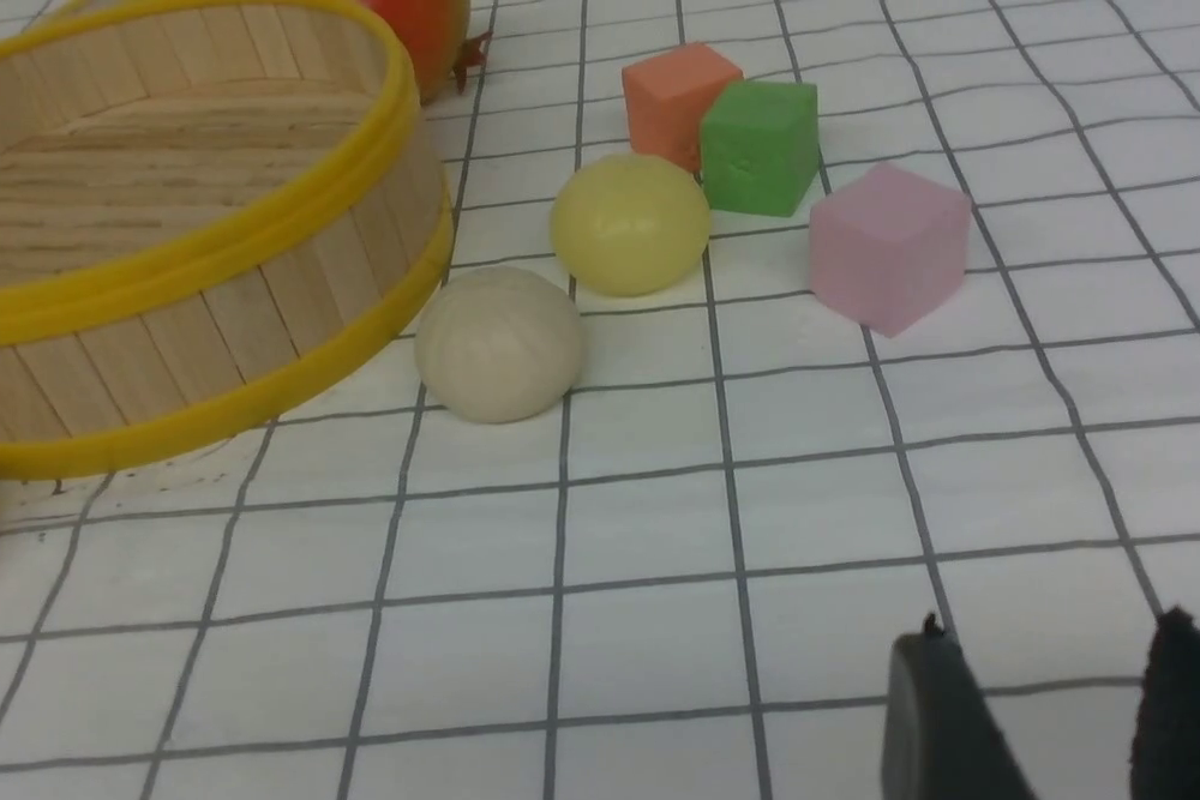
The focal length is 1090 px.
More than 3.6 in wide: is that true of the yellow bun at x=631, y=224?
No.
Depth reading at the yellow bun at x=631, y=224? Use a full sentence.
Along the camera's viewing axis, the yellow bun at x=631, y=224 is 14.1 in out.
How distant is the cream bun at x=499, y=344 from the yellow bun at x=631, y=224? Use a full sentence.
Measured in 3D, the distance from the yellow bun at x=631, y=224 to the cream bun at x=499, y=344 is 2.7 in.
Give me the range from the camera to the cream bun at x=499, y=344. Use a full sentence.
Relative to the camera, the cream bun at x=499, y=344 sits at a depth of 12.7 in.
